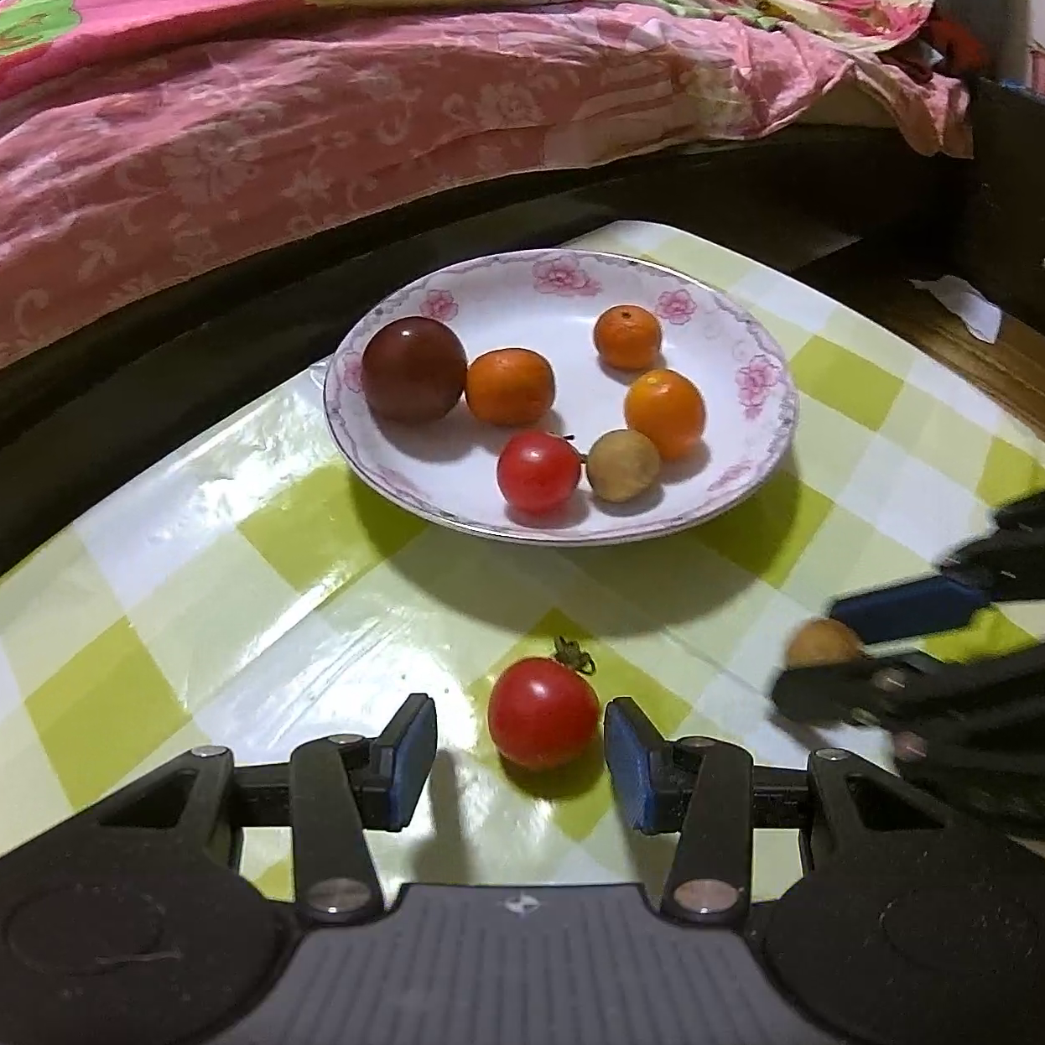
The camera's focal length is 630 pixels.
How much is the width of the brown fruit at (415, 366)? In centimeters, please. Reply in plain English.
Around 4.0 cm, I'd say.

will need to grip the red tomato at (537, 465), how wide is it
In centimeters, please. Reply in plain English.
Close to 2.7 cm.

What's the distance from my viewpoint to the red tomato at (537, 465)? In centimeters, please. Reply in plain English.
20.5 cm, roughly.

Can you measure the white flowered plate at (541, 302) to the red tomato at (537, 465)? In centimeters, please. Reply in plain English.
That's roughly 13.0 cm.

